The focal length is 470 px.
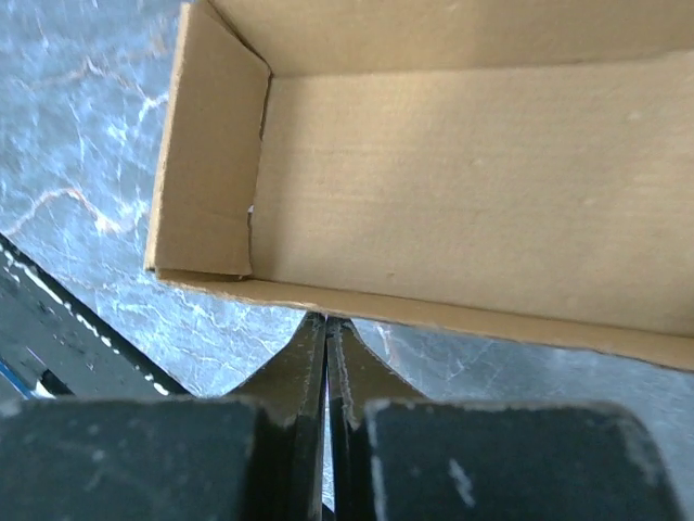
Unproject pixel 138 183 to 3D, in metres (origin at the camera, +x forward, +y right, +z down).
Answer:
(0.226, -0.102, -0.038)

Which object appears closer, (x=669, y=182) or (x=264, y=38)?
(x=669, y=182)

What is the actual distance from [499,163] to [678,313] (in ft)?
0.236

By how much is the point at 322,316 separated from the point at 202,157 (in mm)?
73

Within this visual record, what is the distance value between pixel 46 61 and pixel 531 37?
24.4 cm

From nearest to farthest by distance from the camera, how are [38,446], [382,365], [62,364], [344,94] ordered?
[38,446], [382,365], [344,94], [62,364]

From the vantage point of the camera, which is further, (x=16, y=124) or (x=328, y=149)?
(x=16, y=124)

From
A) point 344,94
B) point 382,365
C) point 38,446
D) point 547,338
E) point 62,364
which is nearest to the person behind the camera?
point 38,446

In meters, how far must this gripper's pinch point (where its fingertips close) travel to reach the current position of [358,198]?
0.052

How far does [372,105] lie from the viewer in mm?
180

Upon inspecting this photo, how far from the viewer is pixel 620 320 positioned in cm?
15.0

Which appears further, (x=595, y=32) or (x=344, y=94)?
(x=344, y=94)

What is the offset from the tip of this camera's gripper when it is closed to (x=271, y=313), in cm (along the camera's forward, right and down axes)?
(5.3, -2.6, 0.6)

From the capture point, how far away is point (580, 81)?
0.156 meters

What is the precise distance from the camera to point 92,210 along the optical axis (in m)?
0.237

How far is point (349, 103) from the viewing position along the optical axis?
0.599ft

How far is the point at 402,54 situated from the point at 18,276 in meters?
0.240

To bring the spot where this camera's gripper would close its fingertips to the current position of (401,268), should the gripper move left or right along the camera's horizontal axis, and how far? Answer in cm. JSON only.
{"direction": "right", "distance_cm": 2.7}

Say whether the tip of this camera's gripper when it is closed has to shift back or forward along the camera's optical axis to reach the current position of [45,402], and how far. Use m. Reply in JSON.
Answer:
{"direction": "back", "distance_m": 0.116}

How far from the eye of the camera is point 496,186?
16.4 centimetres

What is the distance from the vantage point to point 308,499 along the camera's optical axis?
0.061 m

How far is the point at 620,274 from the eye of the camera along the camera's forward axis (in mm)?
151

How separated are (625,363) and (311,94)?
0.149 metres

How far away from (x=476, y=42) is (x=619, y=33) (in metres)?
0.041

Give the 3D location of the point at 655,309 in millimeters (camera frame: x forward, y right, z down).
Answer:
(148, 96, 15)

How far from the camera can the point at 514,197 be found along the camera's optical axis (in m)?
0.162

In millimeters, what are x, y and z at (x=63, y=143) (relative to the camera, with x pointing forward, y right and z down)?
(243, -151, -62)
